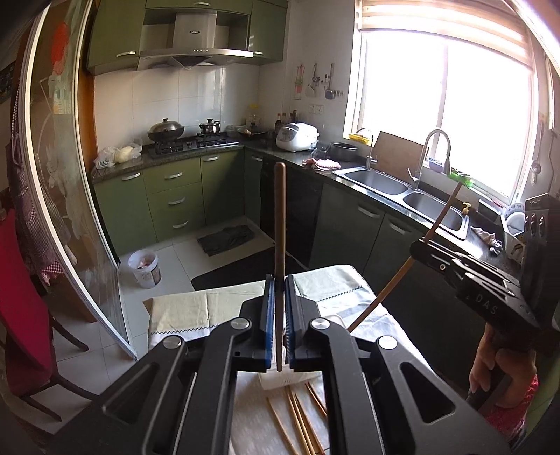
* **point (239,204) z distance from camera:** 2020 mm.
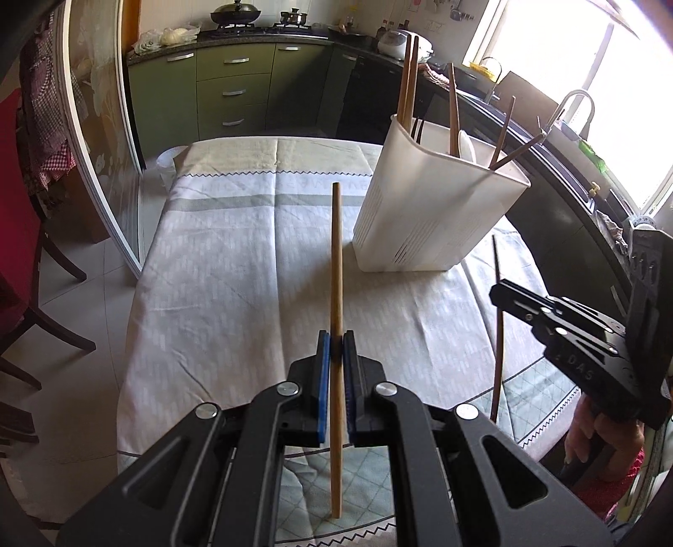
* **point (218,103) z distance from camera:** 1215 mm.
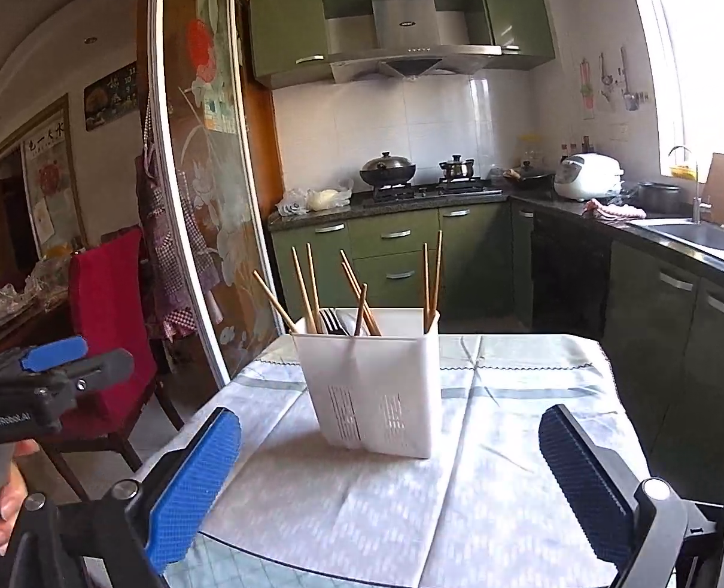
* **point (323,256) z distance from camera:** 1919 mm.
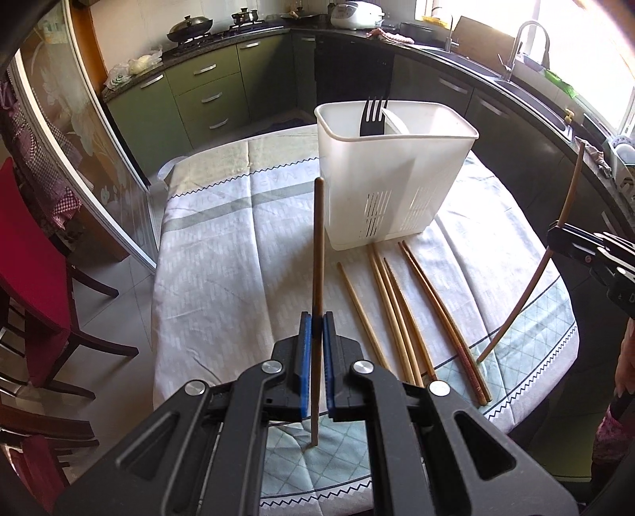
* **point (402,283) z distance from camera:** 268 mm.
